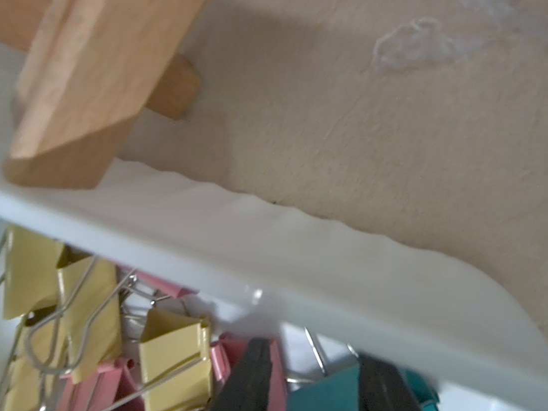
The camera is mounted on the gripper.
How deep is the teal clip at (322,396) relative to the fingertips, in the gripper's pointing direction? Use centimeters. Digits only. 1.5
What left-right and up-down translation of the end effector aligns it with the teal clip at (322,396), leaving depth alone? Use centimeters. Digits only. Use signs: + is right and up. (0.3, -3.9)
